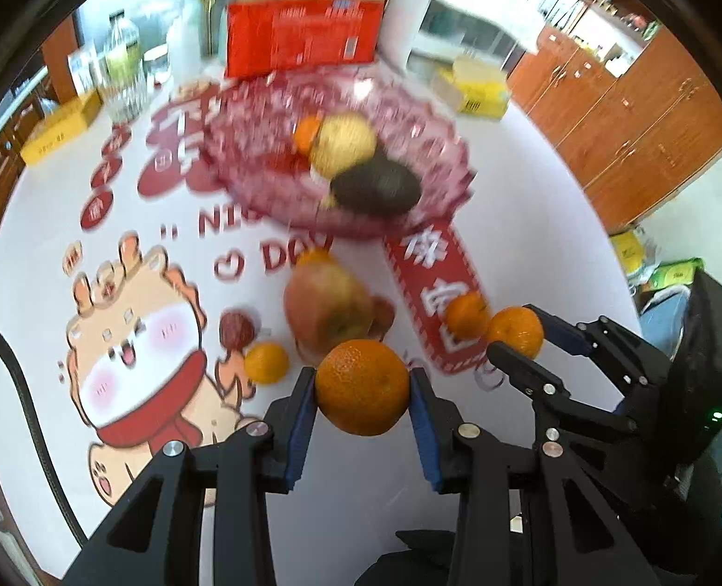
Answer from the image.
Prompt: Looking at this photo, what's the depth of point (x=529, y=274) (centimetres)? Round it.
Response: About 33cm

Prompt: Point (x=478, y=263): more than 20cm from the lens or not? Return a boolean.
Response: True

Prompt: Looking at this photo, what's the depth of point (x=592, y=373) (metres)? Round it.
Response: About 0.30m

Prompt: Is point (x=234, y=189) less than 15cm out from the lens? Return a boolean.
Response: False

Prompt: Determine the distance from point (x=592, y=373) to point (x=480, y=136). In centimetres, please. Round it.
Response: About 43cm

